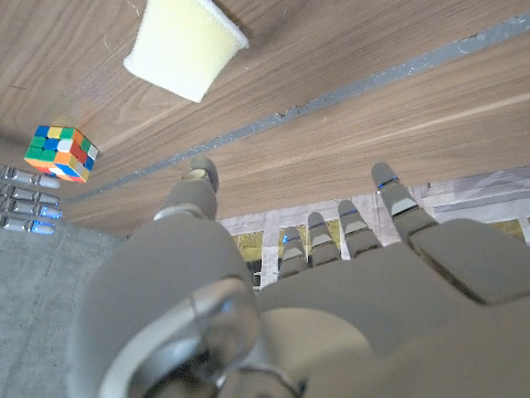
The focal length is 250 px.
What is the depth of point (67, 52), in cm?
25.6
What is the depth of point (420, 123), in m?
0.320
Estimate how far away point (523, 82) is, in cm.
25.9
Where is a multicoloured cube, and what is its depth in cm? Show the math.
Position in the image: (60, 154)
Edges: (52, 175), (72, 128)
Apparent size = √((72 - 52)² + (175 - 128)²) = 51 px
Physical size ≈ 7.3 cm
Distance from the camera = focal length × physical size / apparent size = 250 × 7.3 / 51 = 35.8 cm
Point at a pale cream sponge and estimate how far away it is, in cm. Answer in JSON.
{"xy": [190, 39], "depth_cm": 22.4}
